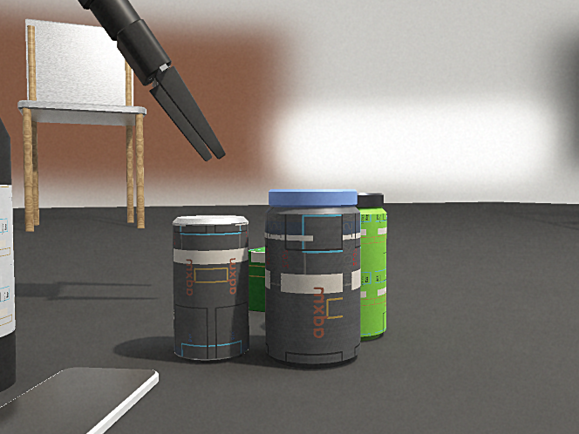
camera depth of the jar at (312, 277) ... 441 millimetres
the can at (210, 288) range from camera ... 461 millimetres
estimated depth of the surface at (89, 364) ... 468 millimetres
